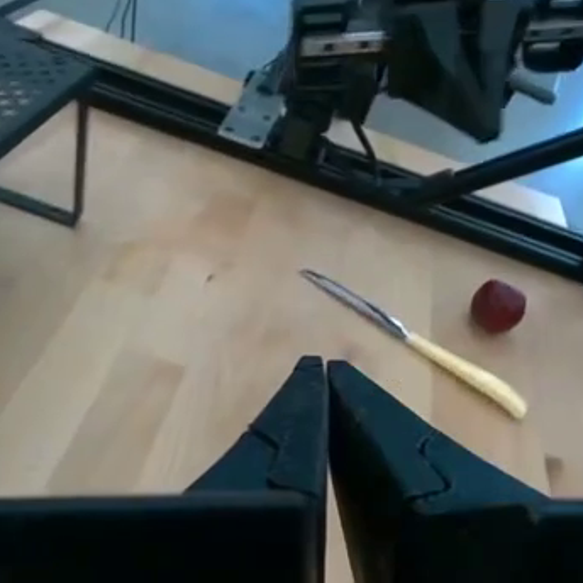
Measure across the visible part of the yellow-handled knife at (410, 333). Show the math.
Physical size ≈ 20.8 cm
Edges: (315, 271), (526, 410)
Size in pixels = √((526 − 315)² + (410 − 271)²) = 253 px
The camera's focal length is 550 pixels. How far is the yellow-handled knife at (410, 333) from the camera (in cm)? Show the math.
Depth = focal length × physical size / size in pixels = 550 × 20.8 / 253 = 45.2 cm
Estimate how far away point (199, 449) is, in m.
0.349
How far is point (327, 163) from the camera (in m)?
0.605
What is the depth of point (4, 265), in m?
0.412
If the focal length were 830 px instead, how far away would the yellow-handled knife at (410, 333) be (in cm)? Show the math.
Depth = focal length × physical size / size in pixels = 830 × 20.8 / 253 = 68.2 cm
